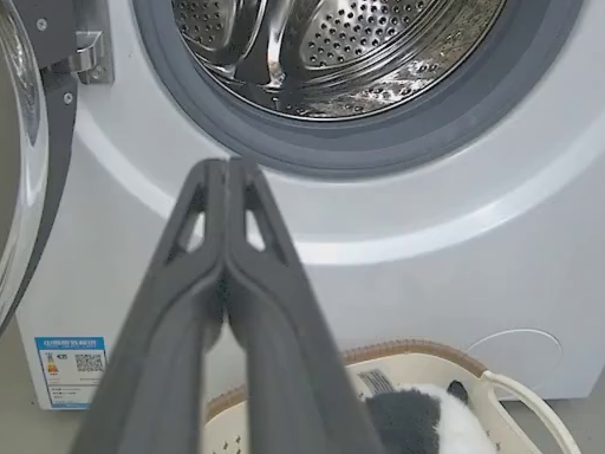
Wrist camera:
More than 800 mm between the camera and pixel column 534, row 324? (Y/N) N
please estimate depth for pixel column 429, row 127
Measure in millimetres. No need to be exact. ~491 mm
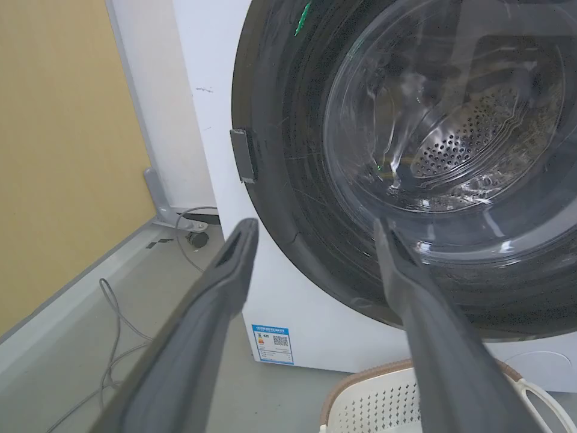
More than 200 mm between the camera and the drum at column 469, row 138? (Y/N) Y
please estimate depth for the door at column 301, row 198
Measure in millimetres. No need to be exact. ~359 mm
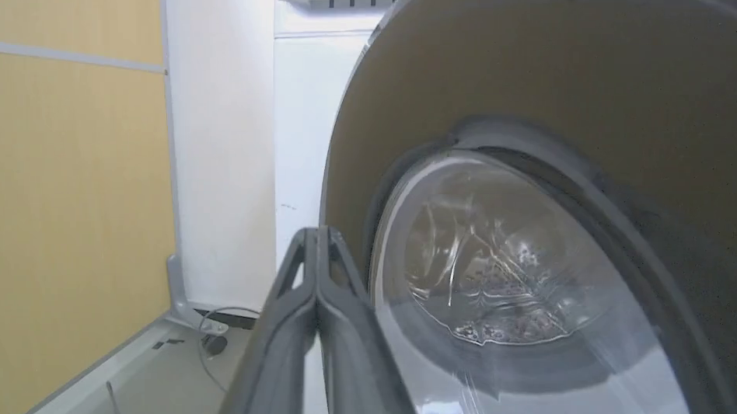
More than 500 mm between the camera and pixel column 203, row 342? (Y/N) Y
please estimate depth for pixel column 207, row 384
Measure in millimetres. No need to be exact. ~895 mm
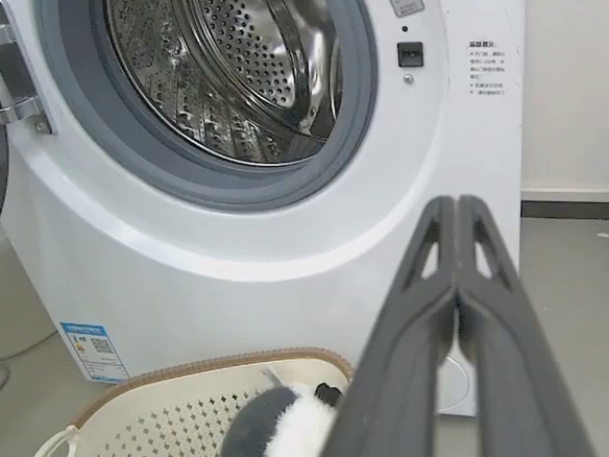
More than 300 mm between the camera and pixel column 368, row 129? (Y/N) Y
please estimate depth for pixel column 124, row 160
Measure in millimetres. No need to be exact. ~612 mm
